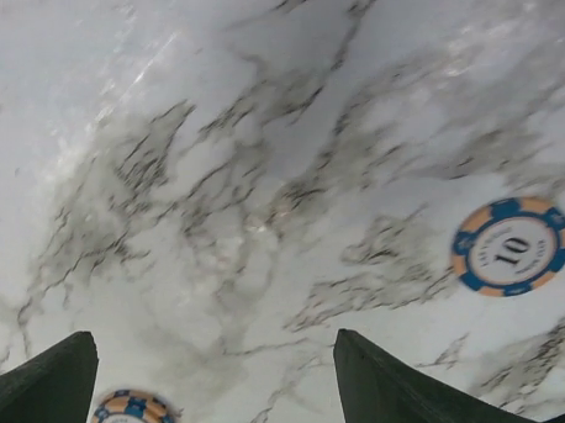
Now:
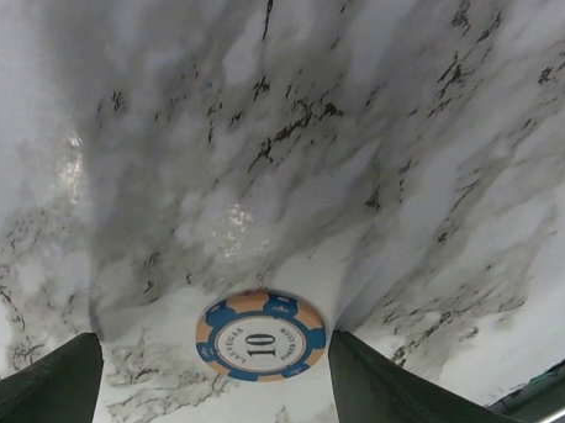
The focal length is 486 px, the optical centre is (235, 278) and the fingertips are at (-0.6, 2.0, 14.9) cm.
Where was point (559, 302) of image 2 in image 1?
out of view
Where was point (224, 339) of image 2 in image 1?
[486, 237]
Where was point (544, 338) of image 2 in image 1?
out of view
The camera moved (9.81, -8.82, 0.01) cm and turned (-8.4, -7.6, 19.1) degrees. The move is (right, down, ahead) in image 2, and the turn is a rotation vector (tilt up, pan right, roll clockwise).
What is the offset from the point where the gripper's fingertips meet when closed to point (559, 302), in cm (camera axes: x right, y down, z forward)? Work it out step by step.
In image 1: out of view, so can't triangulate
Depth by eye ≈ 13.6 cm
Right of the camera = (x - centre x) · depth / focal length = (559 - 235) · 13.6 / 486 = 9.1 cm
Down from the camera = (y - centre y) · depth / focal length = (302 - 278) · 13.6 / 486 = 0.7 cm
From the fingertips = (right, down, depth) - fingertips = (9.1, 0.7, 13.6) - (-0.6, 2.0, 14.9) = (9.7, -1.3, -1.3) cm
If I closed now, would that point be between the fingertips? no
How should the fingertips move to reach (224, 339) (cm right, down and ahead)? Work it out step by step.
In image 1: (486, 237)
Lens distortion: small
With the camera's turn undone = (486, 237) rotated by (8.4, 7.6, -19.1) degrees = (541, 56)
Parallax in x = 541 - 224 = 317 px
Pixels from centre = 541 - 235 = 306 px
Depth = (focal length · move right - pixels from centre · move ahead) / parallax = (486 · 9.81 - 306 · 0.01) / 317 = (4767.66 - 3.06) / 317 = 4764.6 / 317 = 15.0 cm
Right of the camera = (x - centre x) · depth / focal length = (224 - 235) · 15.0 / 486 = -0.3 cm
Down from the camera = (y - centre y) · depth / focal length = (339 - 278) · 15.0 / 486 = 1.9 cm
From the fingertips = (right, down, depth) - fingertips = (-0.3, 1.9, 15.0) - (-0.6, 2.0, 14.9) = (0.3, -0.1, 0.1) cm
If I closed now, would that point be between the fingertips? yes
